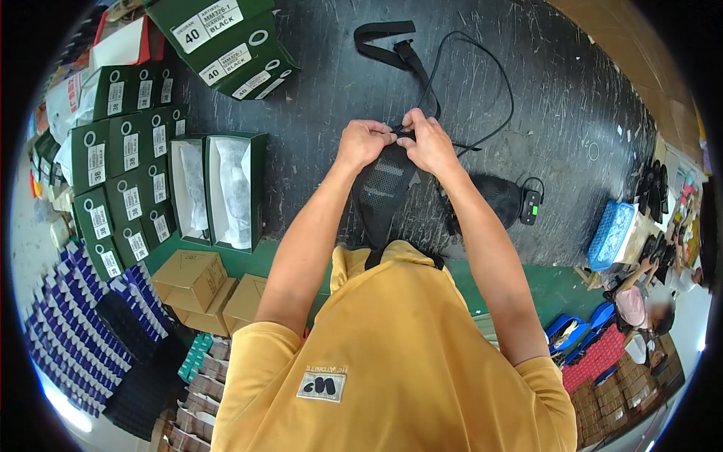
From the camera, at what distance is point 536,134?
1.500ft

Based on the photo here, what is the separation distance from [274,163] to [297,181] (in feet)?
0.244

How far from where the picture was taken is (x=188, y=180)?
1.509 feet

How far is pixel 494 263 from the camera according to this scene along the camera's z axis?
305mm

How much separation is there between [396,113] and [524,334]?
1.583 ft

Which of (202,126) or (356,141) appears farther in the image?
(202,126)

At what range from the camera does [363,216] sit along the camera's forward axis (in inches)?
18.89

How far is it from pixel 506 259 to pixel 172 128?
75.9cm

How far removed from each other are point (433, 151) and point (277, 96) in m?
0.368

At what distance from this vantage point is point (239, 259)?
1577 mm

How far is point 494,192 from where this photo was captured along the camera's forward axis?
49.2 cm

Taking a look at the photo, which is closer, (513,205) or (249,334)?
(249,334)

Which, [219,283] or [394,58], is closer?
[394,58]

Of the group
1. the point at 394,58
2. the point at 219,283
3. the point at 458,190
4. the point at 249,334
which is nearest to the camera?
the point at 249,334

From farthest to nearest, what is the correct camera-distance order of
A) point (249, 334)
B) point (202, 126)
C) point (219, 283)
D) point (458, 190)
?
point (219, 283)
point (202, 126)
point (458, 190)
point (249, 334)

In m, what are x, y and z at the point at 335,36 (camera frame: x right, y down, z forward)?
(-0.066, -0.433, 0.359)

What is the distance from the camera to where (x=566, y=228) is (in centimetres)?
60.4

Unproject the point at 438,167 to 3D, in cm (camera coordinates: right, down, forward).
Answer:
(11.9, -11.1, 35.1)

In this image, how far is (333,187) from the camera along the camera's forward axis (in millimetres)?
340

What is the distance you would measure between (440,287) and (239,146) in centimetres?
49.3

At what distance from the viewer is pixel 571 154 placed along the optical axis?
1.539 ft

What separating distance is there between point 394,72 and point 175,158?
0.573m

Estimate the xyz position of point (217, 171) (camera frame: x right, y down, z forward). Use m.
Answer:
(-0.356, -0.156, 0.457)
